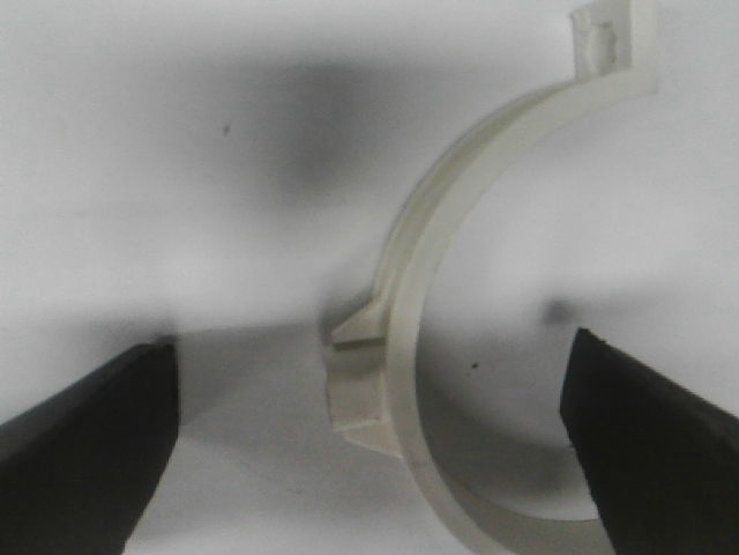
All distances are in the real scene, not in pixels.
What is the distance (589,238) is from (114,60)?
112 mm

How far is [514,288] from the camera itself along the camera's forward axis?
0.136 m

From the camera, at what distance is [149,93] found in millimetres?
115

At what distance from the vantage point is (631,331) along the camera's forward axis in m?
0.145

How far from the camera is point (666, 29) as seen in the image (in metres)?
0.133

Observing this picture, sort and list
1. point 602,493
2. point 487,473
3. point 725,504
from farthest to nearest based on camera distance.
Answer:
1. point 487,473
2. point 602,493
3. point 725,504

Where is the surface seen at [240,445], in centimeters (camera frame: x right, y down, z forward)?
(-3.0, 4.5, 13.1)

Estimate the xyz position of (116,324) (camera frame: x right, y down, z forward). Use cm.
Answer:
(-5.4, 1.5, 12.1)

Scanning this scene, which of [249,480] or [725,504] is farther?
[249,480]

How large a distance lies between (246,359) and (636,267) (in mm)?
98

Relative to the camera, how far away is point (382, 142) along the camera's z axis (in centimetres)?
12.6

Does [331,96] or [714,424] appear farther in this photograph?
[331,96]

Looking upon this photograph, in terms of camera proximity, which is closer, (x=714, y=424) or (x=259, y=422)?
(x=714, y=424)

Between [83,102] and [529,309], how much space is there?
10.8 cm

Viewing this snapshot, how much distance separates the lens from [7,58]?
10.9cm

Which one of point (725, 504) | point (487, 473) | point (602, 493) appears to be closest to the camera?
point (725, 504)

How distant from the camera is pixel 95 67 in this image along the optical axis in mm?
112

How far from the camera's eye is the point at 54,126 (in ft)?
0.369

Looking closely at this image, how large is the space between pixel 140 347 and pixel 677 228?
0.417ft

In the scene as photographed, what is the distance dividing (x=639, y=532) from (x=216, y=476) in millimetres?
89

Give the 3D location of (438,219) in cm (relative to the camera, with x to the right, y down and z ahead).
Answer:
(1.4, -0.7, 11.4)

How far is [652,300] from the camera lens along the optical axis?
0.475 feet

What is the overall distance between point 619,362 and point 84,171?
106 millimetres
